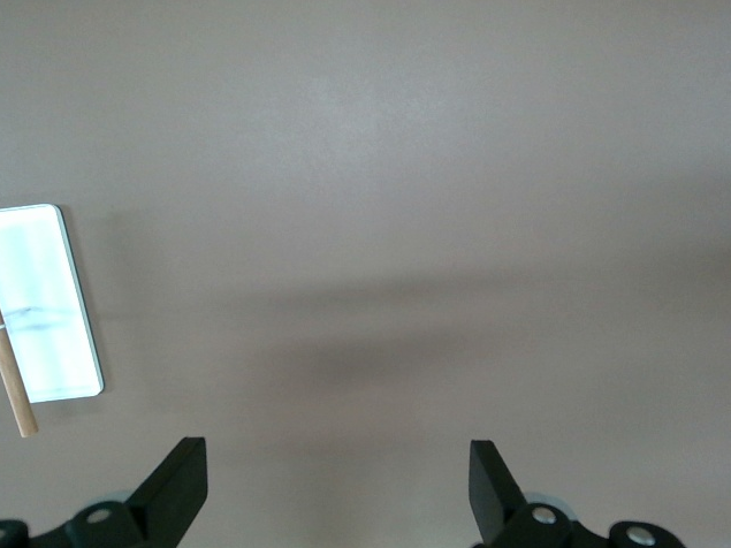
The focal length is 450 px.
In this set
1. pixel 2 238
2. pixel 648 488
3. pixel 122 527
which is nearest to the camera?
pixel 122 527

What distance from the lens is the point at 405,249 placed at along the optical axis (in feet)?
1.716

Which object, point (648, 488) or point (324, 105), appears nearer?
point (324, 105)

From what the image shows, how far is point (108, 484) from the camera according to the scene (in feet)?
1.915

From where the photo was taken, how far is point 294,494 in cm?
58.6

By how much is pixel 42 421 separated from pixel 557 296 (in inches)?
26.25

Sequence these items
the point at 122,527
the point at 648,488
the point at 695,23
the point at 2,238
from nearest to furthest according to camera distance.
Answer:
the point at 122,527
the point at 695,23
the point at 2,238
the point at 648,488

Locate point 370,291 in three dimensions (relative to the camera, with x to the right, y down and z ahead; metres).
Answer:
(0.006, 0.021, 0.533)

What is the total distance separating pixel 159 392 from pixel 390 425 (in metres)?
0.295

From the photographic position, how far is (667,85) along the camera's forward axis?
48.7cm

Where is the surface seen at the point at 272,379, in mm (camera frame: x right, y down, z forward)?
(-116, 131, 555)

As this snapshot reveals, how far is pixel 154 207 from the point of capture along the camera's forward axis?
1.692 ft

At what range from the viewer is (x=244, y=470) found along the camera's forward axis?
579mm

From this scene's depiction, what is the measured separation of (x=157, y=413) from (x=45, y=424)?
0.146m

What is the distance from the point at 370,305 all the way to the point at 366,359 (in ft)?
0.227

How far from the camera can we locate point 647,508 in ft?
1.925

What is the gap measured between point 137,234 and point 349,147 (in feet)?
0.875

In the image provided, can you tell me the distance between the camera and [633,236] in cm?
51.9

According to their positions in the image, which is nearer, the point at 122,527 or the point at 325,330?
the point at 122,527

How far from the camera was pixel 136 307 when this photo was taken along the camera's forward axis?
1.765ft

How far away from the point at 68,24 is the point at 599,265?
0.650 meters

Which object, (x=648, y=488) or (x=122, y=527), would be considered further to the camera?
(x=648, y=488)

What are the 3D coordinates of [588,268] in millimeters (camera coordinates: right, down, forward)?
(265, -6, 526)
